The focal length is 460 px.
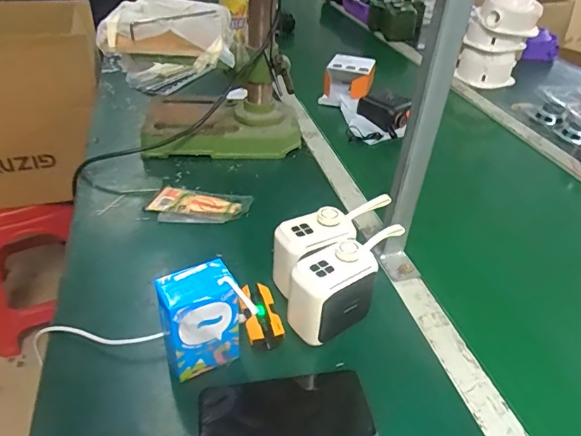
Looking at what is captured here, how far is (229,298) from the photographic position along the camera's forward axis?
0.42m

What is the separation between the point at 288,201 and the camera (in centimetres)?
74.2

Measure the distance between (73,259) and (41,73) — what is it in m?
0.70

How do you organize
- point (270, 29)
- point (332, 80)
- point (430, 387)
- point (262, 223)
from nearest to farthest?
point (430, 387), point (262, 223), point (270, 29), point (332, 80)

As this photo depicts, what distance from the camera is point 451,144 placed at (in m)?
1.23

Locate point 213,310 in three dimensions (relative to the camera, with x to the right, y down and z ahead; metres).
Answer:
(-0.070, 0.084, 0.421)

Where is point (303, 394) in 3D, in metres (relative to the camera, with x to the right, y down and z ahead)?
(0.015, 0.200, 0.524)

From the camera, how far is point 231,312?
1.440 ft

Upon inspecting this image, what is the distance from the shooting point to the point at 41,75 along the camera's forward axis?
1.09m

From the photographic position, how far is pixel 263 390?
51.4cm

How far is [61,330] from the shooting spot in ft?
1.64

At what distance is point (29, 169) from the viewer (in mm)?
1195

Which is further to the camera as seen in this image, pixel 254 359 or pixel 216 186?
pixel 216 186

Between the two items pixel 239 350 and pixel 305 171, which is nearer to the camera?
pixel 239 350

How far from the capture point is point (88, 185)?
750mm

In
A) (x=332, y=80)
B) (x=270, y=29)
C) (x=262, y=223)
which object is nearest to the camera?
(x=262, y=223)

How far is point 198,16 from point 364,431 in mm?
649

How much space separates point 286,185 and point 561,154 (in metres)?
0.54

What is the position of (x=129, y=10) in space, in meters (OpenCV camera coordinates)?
(-0.256, -0.330, 0.738)

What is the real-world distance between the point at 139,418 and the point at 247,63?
58.2 cm

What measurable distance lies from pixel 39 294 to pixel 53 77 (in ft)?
3.35

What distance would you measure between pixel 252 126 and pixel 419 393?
0.56 meters

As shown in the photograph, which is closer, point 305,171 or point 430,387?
point 430,387
